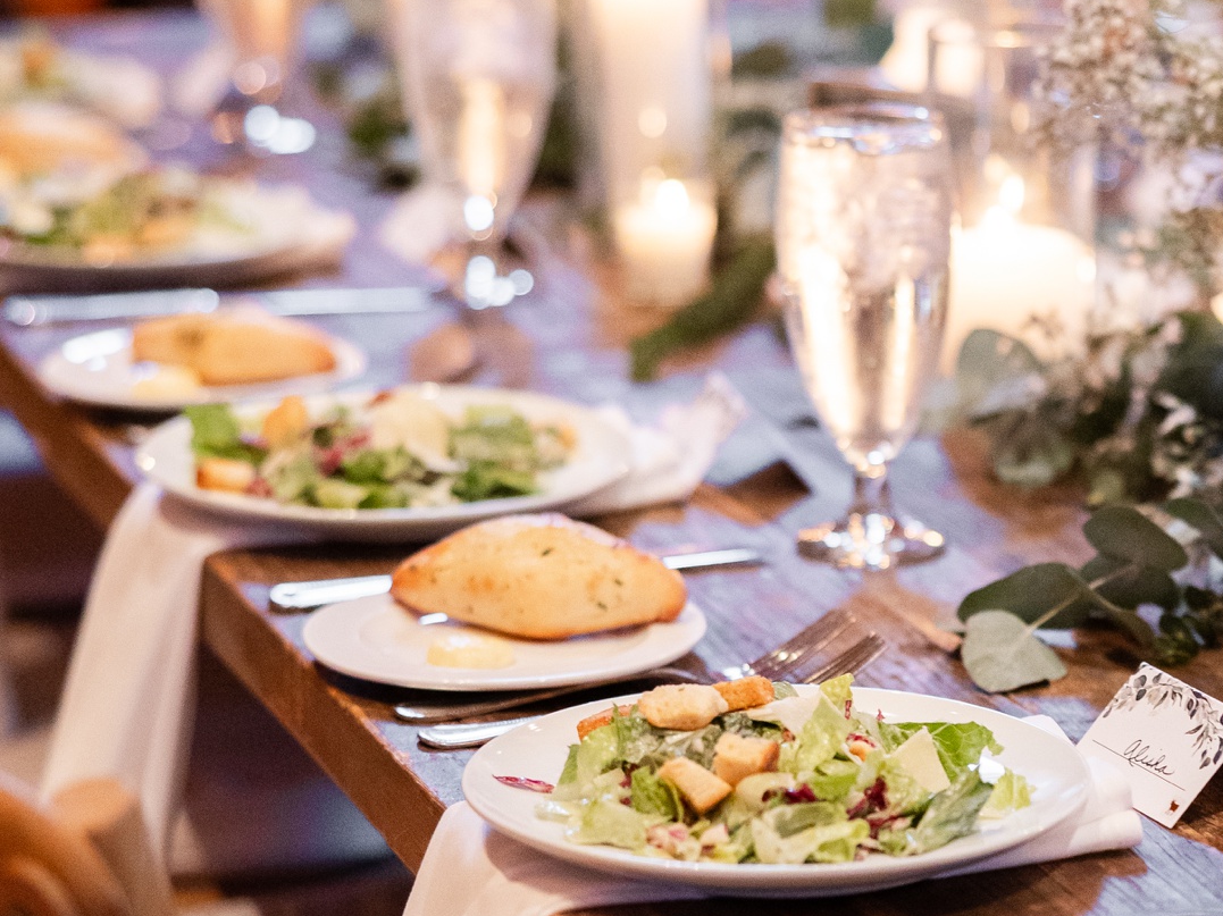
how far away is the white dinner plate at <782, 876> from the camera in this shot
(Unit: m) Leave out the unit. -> 1.560
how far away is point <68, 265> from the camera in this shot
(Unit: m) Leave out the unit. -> 2.553
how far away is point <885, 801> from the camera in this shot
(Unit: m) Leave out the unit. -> 1.602
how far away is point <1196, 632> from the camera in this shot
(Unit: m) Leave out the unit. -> 1.858
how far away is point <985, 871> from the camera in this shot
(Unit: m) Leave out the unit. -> 1.636
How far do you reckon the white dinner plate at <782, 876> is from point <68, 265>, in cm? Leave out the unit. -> 111.1
